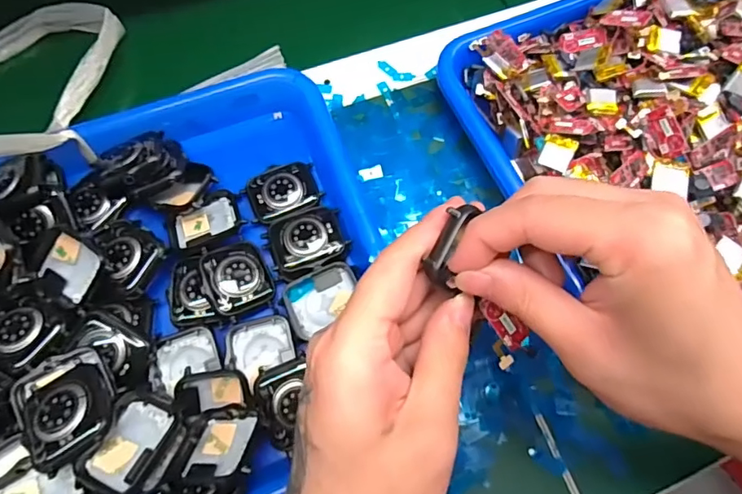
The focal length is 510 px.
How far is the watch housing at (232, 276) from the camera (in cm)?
30.3
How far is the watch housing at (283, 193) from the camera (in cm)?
33.3
